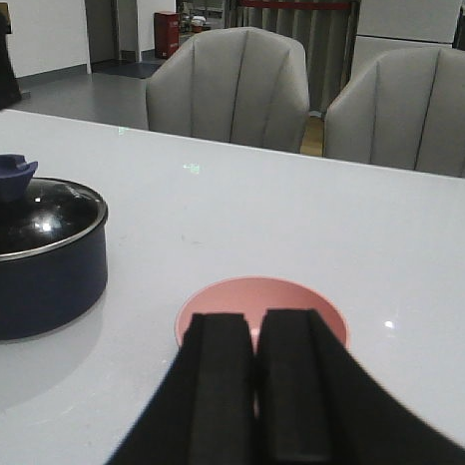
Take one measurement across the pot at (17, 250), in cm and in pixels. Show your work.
True size ≈ 16.7 cm
Edge pixels: (17, 155), (17, 337)
Size in the image = 337 - 155 = 182 px
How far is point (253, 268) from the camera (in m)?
0.565
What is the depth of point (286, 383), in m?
0.090
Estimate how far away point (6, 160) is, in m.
0.458
